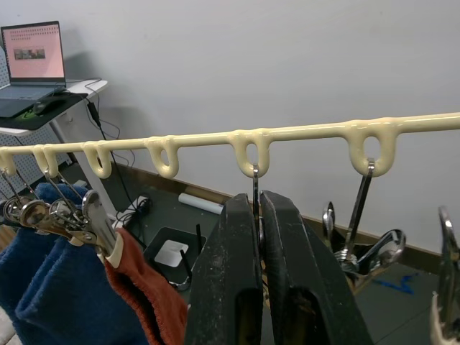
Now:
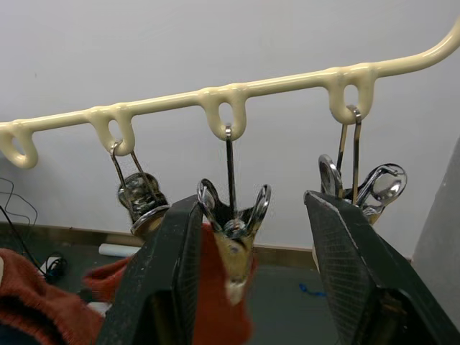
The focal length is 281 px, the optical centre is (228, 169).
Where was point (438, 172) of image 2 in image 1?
out of view
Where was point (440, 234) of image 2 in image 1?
out of view
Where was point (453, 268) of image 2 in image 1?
out of view
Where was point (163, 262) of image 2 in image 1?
on the gripper
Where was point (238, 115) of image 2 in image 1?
moved
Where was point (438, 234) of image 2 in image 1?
out of view
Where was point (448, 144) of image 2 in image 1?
out of view
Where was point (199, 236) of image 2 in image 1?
on the gripper
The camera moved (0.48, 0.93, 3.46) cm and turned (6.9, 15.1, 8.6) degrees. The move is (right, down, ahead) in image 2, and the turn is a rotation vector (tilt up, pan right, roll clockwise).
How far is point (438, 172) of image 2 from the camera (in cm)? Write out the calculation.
Match in image 1: out of view, so can't triangulate
Estimated depth: about 78.3 cm
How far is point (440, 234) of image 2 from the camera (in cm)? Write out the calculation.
Match in image 1: out of view, so can't triangulate
Estimated depth: about 78.0 cm
